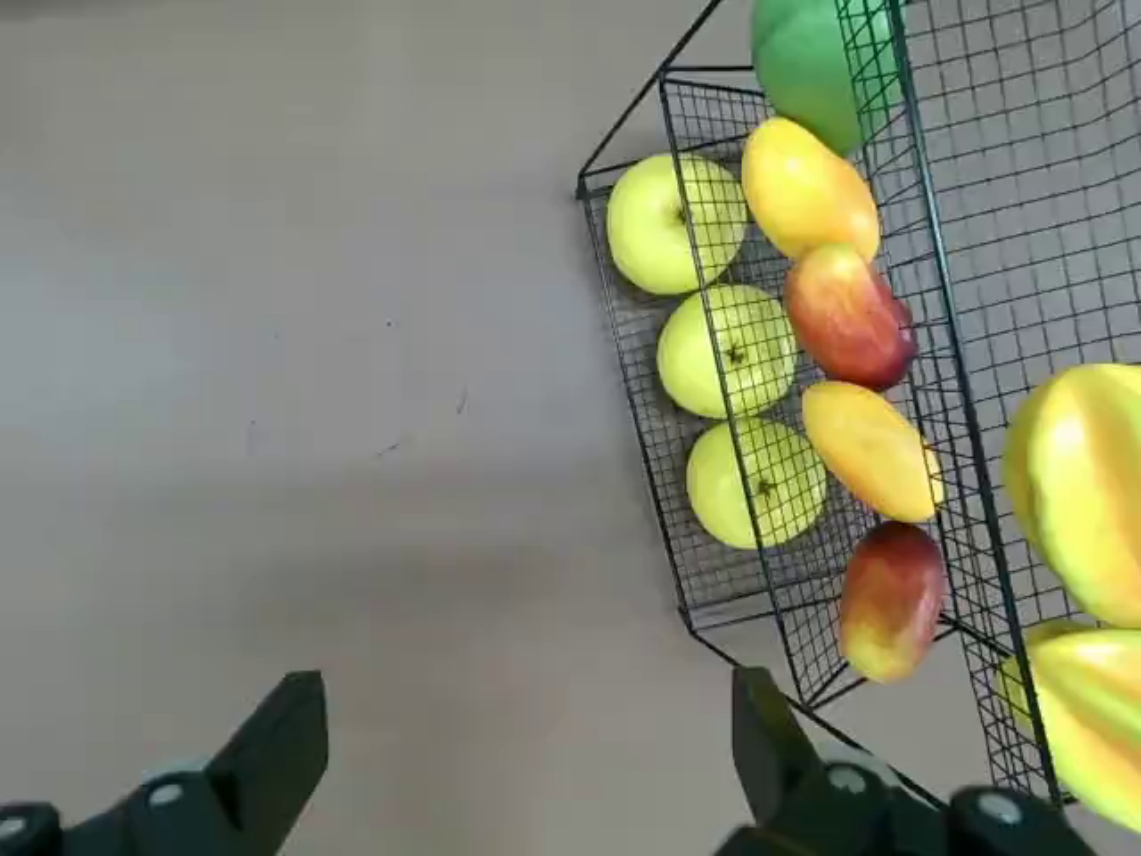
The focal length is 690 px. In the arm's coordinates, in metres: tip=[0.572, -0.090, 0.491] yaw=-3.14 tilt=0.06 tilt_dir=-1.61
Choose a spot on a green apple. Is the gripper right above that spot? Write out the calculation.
Green apple: pixel (648, 232)
Spot straight below the gripper: (564, 461)
Error right in the image ≈ 0.066 m
Error up in the image ≈ 0.187 m
Image right, in the arm's axes = (cos(yaw), sin(yaw)) = (cos(-3.14), sin(-3.14)) = (-1.000, -0.002)
Image up, in the arm's axes = (-sin(yaw), cos(yaw)) = (0.002, -1.000)
Move = error right × image right + error up × image up = 0.066 × (-1.000, -0.002) + 0.187 × (0.002, -1.000) = (-0.066, -0.187) m
Goal = tip + move = (0.572, -0.090) + (-0.066, -0.187) = (0.506, -0.277) m
Length of the move = √((-0.066)² + (-0.187)²) = 0.198 m
Lined up (within 0.02 m)? 0.198 ≥ 0.02, so no
